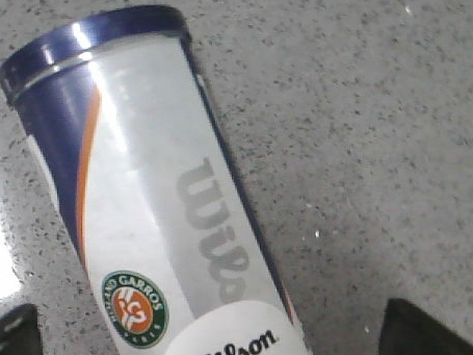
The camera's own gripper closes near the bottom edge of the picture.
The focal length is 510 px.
how far sideways is the can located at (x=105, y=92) from the tool tip
=> 4 cm to the left.
If the hand keeps moving straight where it points, how far until the fingertips are level with the can?
=> Approx. 8 cm.
